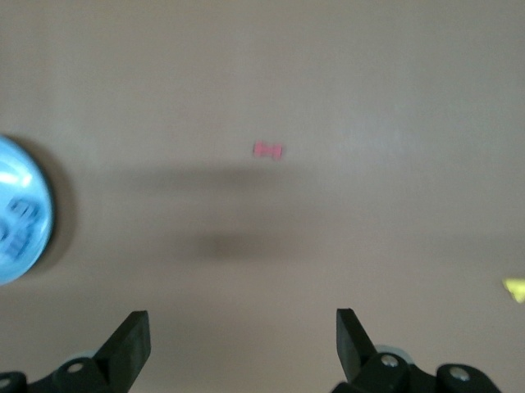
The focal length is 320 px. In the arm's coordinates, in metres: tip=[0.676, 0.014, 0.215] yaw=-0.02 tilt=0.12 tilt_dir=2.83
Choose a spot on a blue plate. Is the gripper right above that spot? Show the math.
Blue plate: at (26, 201)
Where the gripper would land: (274, 232)
Gap right in the image ≈ -0.314 m
Gap up in the image ≈ 0.041 m
Image right, in the arm's axes = (cos(yaw), sin(yaw)) = (cos(-0.02), sin(-0.02)) = (1.000, -0.020)
Image up, in the arm's axes = (-sin(yaw), cos(yaw)) = (0.020, 1.000)
Move = gap right × image right + gap up × image up = -0.314 × (1.000, -0.020) + 0.041 × (0.020, 1.000) = (-0.313, 0.047) m
Goal = tip + move = (0.676, 0.014) + (-0.313, 0.047) = (0.363, 0.061) m
Length of the move = √((-0.313)² + 0.047²) = 0.317 m
Lined up (within 0.02 m)? 0.317 ≥ 0.02, so no
